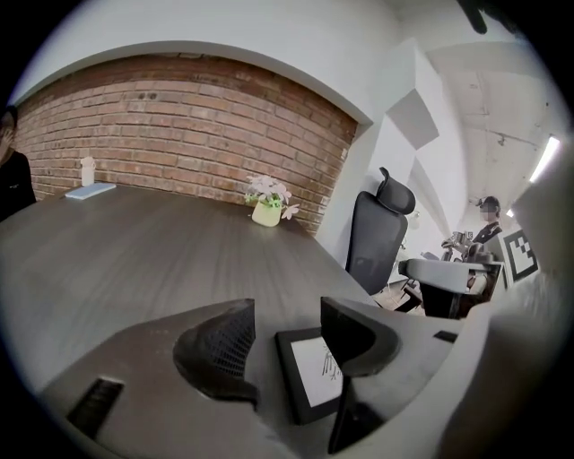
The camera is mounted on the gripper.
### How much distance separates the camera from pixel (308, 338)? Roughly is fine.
15 cm.

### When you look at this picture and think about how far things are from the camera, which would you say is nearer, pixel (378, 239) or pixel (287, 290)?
Pixel (287, 290).

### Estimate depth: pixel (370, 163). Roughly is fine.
57 cm.

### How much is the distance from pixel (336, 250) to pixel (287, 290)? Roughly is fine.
55 cm.

